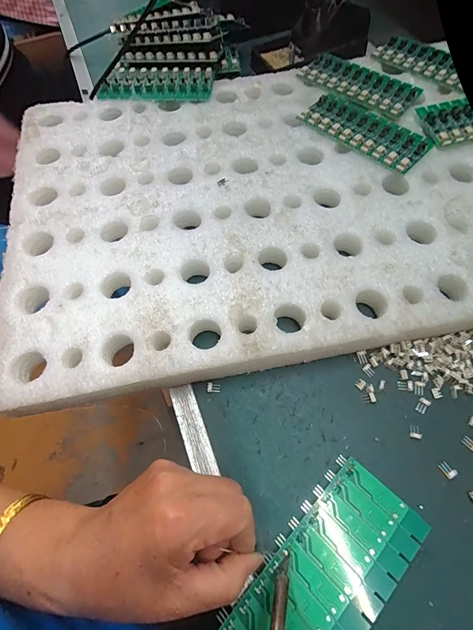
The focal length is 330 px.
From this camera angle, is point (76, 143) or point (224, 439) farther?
point (76, 143)

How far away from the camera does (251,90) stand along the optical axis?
406 mm

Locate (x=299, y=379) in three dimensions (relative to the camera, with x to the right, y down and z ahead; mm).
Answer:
(53, 55, 280)

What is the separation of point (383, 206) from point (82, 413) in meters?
1.019

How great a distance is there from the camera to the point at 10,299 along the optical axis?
0.282m

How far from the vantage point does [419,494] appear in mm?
240

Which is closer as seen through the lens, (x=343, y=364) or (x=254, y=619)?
(x=254, y=619)

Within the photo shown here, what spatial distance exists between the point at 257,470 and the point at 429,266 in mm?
222

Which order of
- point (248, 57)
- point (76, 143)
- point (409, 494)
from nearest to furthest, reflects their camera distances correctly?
1. point (409, 494)
2. point (76, 143)
3. point (248, 57)

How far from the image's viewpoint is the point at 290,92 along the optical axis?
40.5 cm

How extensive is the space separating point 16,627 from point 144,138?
42.1 cm

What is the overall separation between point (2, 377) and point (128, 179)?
0.220 metres

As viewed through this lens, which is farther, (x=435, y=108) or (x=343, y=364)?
(x=435, y=108)

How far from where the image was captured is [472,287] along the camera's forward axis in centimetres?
27.8

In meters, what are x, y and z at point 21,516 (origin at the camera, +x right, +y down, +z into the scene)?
(-0.138, 0.130, 0.212)

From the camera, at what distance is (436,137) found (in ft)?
1.133

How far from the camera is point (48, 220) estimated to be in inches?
12.65

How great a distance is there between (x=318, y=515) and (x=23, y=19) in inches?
72.09

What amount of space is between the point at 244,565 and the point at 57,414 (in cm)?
99.3

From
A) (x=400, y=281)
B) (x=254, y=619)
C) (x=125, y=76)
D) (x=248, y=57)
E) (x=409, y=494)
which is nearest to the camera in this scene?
(x=254, y=619)

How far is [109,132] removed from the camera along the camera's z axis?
1.252 feet

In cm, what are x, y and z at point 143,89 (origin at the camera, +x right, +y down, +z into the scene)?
(-11.5, -27.9, 40.8)

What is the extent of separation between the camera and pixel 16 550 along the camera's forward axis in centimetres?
19.5
